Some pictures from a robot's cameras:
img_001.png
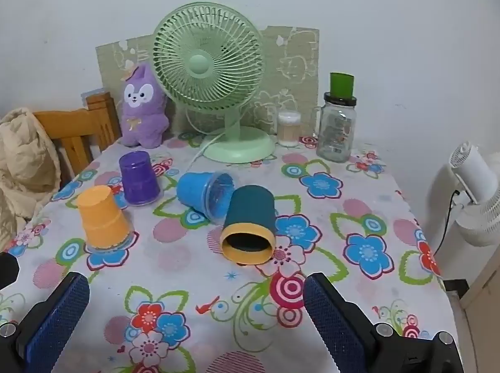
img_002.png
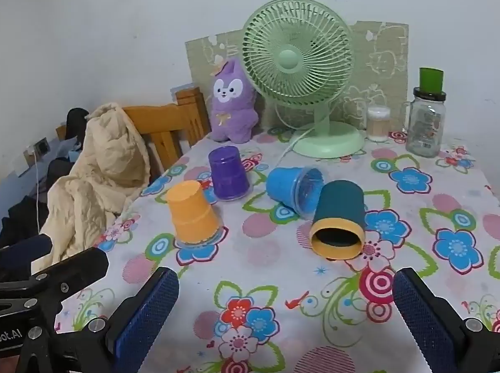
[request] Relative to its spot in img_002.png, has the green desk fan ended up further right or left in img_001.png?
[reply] left
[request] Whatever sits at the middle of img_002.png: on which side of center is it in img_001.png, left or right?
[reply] left
